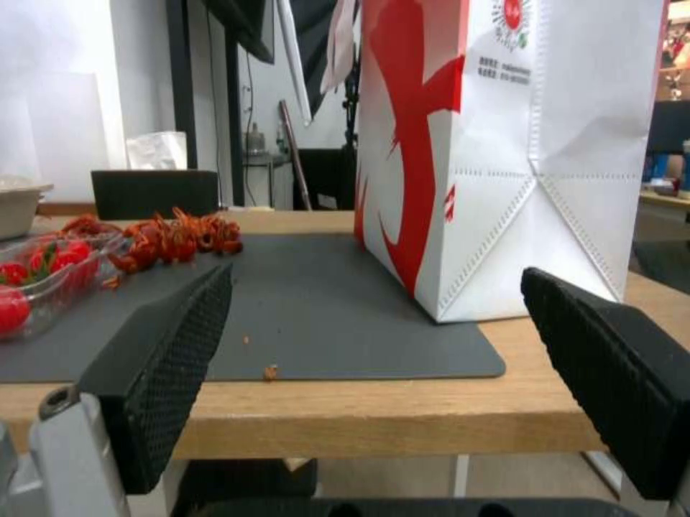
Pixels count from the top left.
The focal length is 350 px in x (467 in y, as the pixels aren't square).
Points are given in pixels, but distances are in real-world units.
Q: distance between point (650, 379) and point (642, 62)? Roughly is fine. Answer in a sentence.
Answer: Point (642, 62) lies at a distance from point (650, 379) of about 32 centimetres.
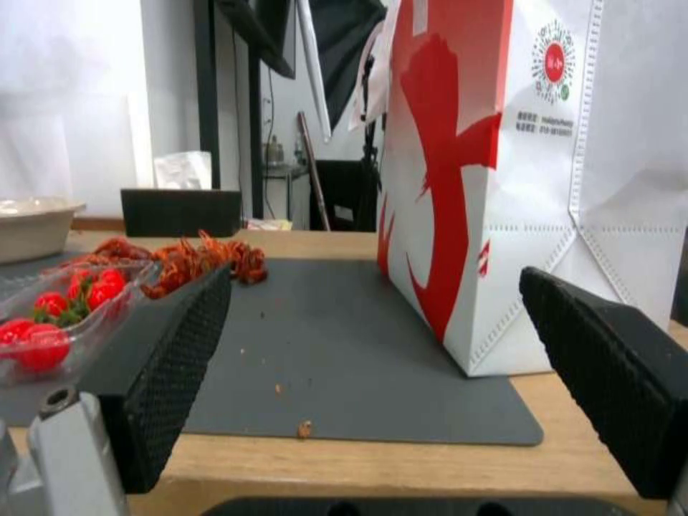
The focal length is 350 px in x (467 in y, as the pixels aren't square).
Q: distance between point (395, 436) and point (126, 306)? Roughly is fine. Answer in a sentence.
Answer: Point (126, 306) lies at a distance from point (395, 436) of about 30 centimetres.
